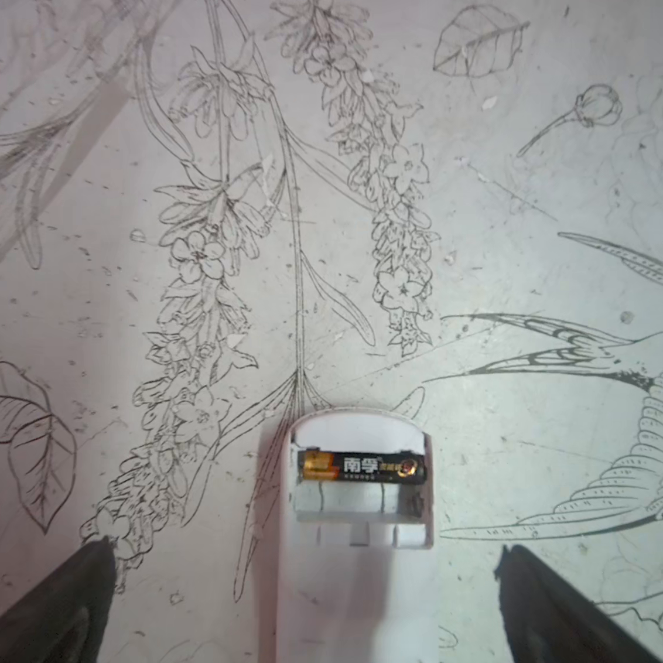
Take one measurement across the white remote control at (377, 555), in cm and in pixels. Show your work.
Physical size ≈ 5.4 cm
Edges: (277, 555), (434, 555)
Size in pixels = 434 - 277 = 157 px
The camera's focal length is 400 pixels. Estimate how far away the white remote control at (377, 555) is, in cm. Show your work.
Distance from the camera = focal length × physical size / size in pixels = 400 × 5.4 / 157 = 13.8 cm
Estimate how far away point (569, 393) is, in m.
0.16
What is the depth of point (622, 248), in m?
0.17
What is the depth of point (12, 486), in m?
0.15
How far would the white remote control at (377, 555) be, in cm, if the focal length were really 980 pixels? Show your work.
Distance from the camera = focal length × physical size / size in pixels = 980 × 5.4 / 157 = 33.7 cm
